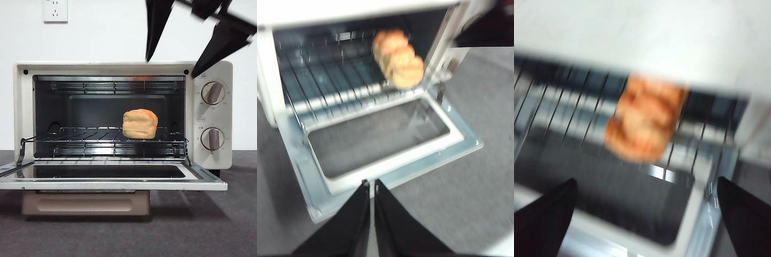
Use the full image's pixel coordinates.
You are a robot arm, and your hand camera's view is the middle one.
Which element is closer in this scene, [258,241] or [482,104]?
[258,241]

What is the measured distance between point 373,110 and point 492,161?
233 millimetres

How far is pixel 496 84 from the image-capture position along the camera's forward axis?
0.577 meters

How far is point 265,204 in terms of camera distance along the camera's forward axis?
0.318 meters

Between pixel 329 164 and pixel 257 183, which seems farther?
pixel 329 164

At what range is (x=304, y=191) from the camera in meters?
0.300

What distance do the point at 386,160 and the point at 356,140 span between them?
77 millimetres

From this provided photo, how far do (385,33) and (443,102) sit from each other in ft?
0.590

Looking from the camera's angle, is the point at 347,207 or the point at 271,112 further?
the point at 271,112

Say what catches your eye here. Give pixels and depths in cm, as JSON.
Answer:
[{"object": "open door", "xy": [385, 144], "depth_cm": 41.6}]

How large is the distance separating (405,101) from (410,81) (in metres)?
0.108

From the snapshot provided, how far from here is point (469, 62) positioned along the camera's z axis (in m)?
0.604

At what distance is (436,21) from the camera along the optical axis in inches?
14.81

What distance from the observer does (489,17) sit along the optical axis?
349mm

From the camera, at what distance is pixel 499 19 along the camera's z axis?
335 mm

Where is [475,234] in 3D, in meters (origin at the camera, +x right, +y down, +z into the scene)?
(0.132, 0.155, 0.366)

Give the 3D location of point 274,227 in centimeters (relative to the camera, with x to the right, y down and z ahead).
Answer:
(-14.2, 12.7, 30.6)

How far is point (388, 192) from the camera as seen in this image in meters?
0.104
